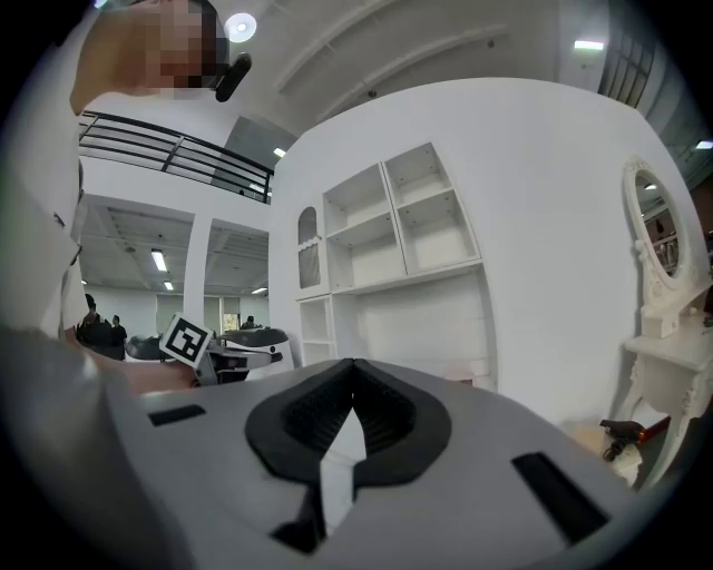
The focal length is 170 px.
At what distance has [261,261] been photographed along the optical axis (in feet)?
11.006

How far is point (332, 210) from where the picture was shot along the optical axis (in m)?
1.025

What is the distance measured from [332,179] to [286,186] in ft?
3.071

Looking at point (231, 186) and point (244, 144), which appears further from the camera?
point (244, 144)

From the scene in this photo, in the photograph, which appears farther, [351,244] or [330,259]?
[351,244]

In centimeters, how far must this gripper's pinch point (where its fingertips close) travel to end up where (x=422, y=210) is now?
80.4

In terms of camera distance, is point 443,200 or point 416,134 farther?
point 416,134

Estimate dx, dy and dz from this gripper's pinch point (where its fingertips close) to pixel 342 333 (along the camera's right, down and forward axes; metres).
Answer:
(-0.062, 0.234, 0.756)

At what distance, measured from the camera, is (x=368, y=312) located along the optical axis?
104.8 centimetres

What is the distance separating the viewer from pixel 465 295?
0.737 meters

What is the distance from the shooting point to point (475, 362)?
2.161ft

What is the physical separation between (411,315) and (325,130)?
216.7cm

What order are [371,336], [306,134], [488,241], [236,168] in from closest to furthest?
1. [488,241]
2. [371,336]
3. [306,134]
4. [236,168]

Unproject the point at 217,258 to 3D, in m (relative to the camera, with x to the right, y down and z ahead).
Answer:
(-2.730, -0.405, 2.772)

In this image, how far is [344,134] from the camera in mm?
1346

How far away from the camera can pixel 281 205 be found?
1928mm

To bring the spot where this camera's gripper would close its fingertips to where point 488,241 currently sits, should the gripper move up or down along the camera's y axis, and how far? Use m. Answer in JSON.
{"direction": "up", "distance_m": 0.220}

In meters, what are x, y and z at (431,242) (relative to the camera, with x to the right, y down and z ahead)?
(0.403, -0.197, 0.836)

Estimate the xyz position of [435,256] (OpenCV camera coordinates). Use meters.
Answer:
(0.412, -0.118, 0.820)

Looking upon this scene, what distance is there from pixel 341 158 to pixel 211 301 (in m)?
6.750

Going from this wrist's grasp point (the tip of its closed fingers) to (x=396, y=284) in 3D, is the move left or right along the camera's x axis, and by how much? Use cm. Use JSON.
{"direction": "right", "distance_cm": 20.0}

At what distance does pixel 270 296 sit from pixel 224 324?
551.1cm

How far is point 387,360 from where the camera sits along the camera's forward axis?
36.76 inches

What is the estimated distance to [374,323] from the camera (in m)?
1.012

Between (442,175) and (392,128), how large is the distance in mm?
721

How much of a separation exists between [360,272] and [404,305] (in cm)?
34.7

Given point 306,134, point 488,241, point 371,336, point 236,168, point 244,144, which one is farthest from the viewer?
point 244,144
